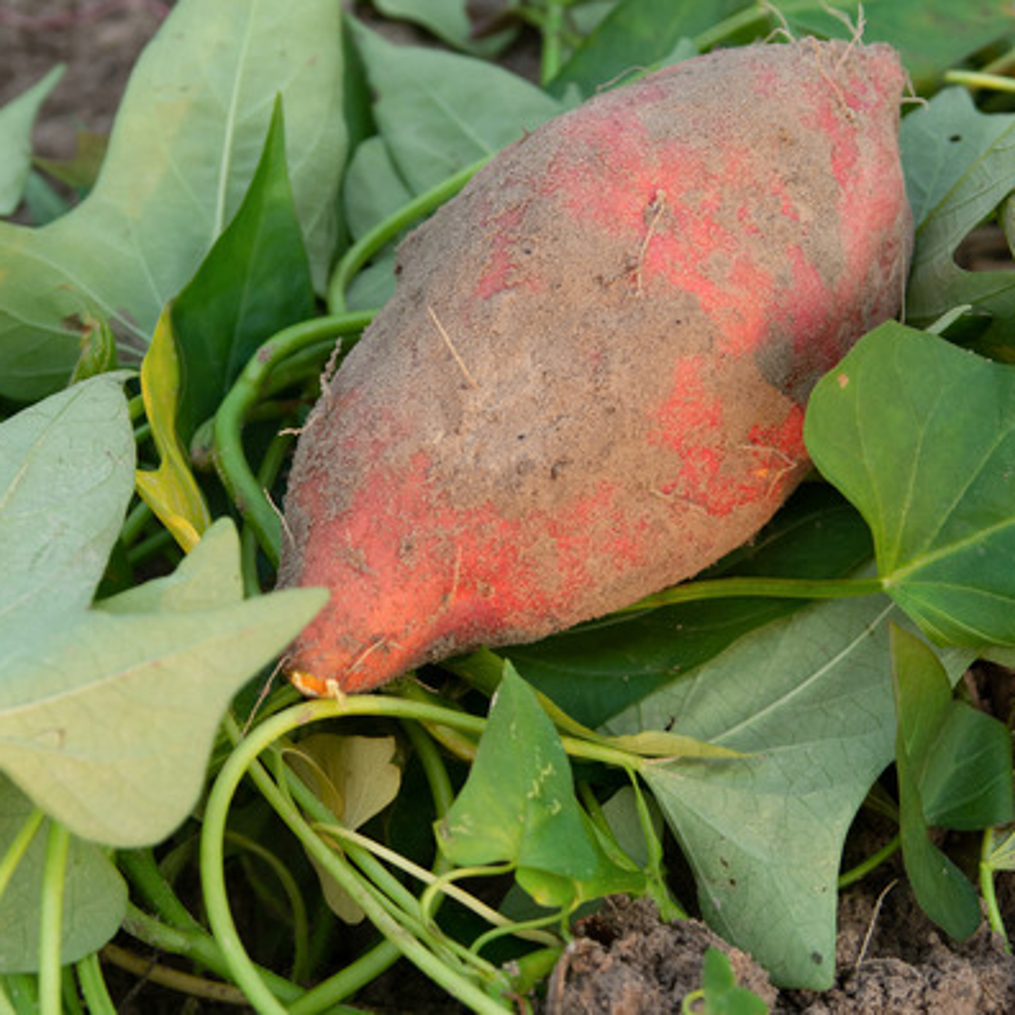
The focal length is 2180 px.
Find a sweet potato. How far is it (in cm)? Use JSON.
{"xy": [598, 360], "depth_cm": 41.0}
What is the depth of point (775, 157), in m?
0.43
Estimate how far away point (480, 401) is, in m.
0.41
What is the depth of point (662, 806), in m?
0.42
